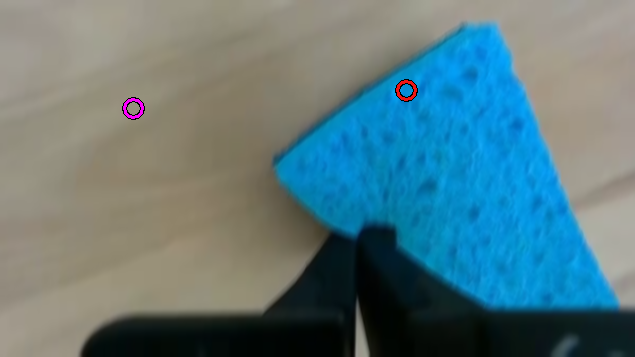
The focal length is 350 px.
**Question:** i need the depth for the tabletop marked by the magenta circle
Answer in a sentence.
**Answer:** The tabletop marked by the magenta circle sits 3.3 inches from the camera.

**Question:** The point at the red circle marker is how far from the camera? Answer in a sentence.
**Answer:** The distance between the lens and the point at the red circle marker is 3.5 inches.

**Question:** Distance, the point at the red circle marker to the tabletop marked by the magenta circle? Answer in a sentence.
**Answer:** The distance of the point at the red circle marker from the tabletop marked by the magenta circle is about 2.7 inches.

